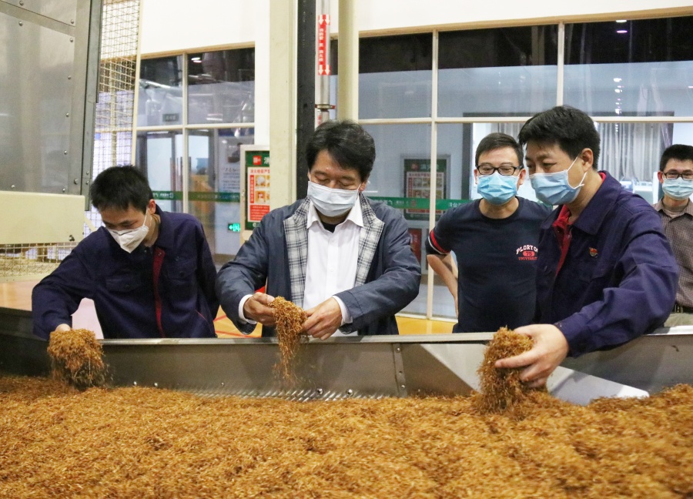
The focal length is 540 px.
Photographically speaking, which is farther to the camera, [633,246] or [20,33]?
[20,33]

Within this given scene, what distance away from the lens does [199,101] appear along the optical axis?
893 cm

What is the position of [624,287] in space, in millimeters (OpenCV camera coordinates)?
(751, 103, 1466)

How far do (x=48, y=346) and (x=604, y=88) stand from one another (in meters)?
6.63

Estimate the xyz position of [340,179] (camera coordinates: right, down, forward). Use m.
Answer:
(-0.02, -0.27, 2.07)

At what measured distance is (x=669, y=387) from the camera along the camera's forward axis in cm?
163

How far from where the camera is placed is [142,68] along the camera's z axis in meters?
9.00

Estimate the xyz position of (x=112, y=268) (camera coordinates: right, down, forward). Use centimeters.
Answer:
(-104, 8, 242)

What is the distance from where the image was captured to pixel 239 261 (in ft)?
7.09

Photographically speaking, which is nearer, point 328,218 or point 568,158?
point 568,158

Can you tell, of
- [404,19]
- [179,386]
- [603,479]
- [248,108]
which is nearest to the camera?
[603,479]

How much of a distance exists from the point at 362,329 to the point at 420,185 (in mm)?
5624

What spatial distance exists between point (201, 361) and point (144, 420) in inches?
14.3

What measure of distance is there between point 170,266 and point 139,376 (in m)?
0.54

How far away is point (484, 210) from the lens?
111 inches

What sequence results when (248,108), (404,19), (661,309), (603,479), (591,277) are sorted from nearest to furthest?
(603,479) → (661,309) → (591,277) → (404,19) → (248,108)

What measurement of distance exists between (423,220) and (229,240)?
12.2 feet

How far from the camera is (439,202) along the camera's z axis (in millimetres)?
7387

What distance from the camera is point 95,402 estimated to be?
75.5 inches

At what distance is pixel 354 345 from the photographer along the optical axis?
1.86m

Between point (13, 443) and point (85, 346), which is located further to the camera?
point (85, 346)

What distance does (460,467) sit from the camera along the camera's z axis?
127 cm

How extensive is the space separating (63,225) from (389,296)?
1465 millimetres
